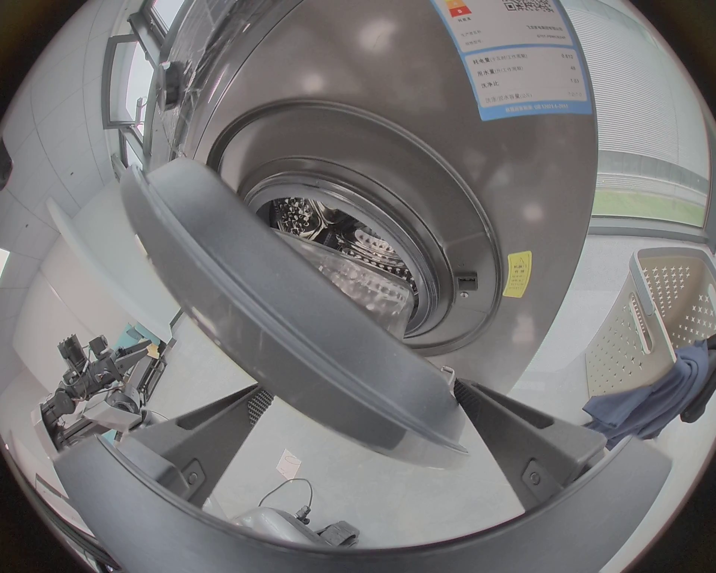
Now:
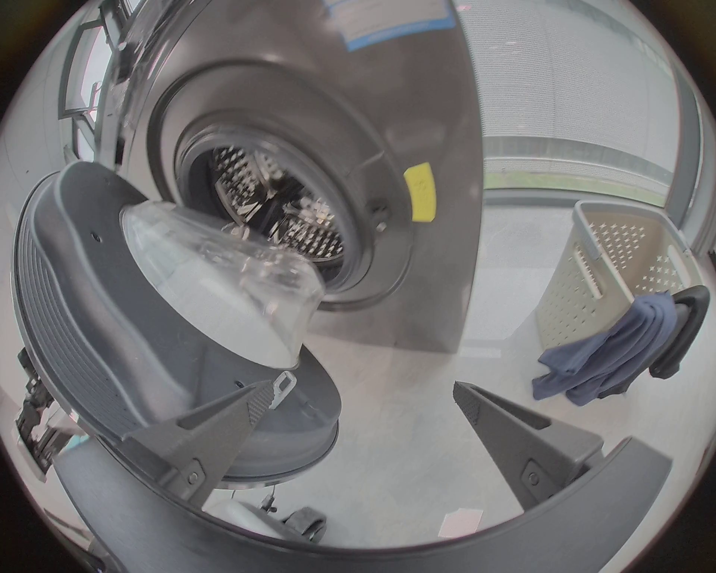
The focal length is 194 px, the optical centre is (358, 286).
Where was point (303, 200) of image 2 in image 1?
[357, 232]
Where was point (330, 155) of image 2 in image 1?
[426, 224]
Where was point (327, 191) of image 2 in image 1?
[413, 253]
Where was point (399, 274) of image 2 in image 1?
[470, 333]
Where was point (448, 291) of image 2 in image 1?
[514, 350]
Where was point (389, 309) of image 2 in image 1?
[449, 358]
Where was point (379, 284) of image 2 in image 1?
[445, 338]
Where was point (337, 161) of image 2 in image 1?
[433, 232]
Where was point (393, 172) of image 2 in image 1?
[493, 252]
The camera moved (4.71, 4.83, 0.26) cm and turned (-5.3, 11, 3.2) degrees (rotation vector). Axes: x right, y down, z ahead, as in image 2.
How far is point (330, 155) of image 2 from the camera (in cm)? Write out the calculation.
Match in image 1: (426, 224)
Lens distortion: too large to triangulate
Depth ≈ 14.9 cm
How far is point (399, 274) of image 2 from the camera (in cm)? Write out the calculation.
Match in image 1: (470, 333)
Lens distortion: too large to triangulate
Depth ≈ 25.7 cm
